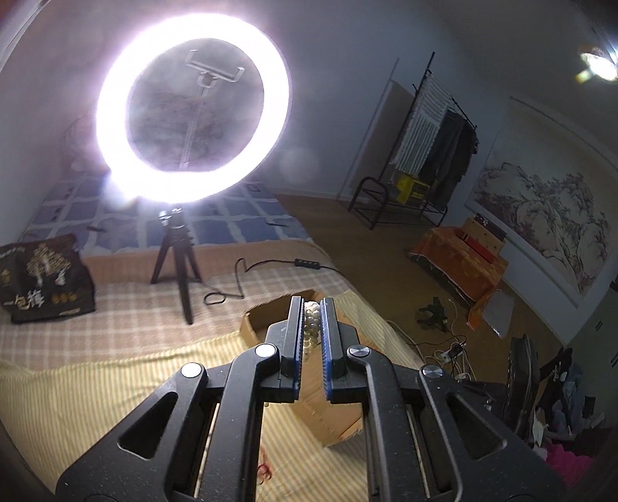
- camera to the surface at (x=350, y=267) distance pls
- Estimated at 138.2 cm.
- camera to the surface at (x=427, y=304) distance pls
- Estimated at 130.2 cm.
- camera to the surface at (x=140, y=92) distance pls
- Estimated at 17.9 cm.
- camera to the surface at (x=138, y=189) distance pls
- Estimated at 24.9 cm.
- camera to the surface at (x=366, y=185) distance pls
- Estimated at 224.1 cm.
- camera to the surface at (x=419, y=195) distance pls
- Estimated at 221.2 cm.
